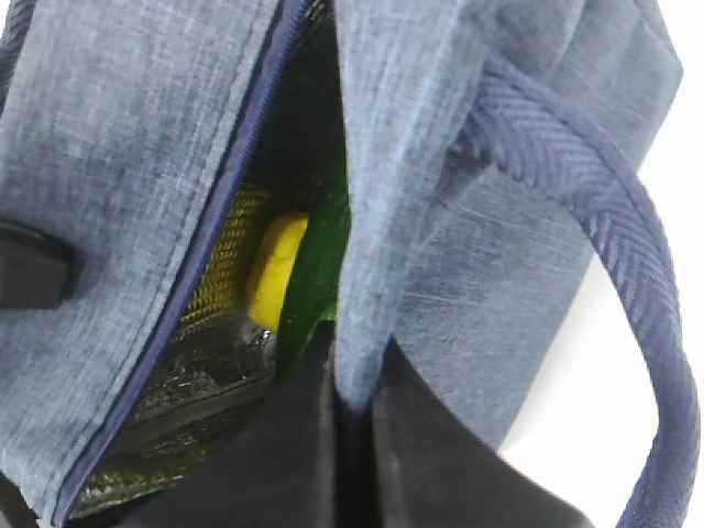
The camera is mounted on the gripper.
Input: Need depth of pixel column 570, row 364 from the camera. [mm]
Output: 262 millimeters
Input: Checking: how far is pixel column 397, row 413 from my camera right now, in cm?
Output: 8.1 centimeters
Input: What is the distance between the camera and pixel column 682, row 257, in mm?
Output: 242 millimeters
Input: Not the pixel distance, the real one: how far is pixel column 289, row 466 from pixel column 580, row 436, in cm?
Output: 23.1 centimeters
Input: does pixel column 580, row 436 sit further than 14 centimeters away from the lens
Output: yep
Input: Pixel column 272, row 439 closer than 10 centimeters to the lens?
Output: yep
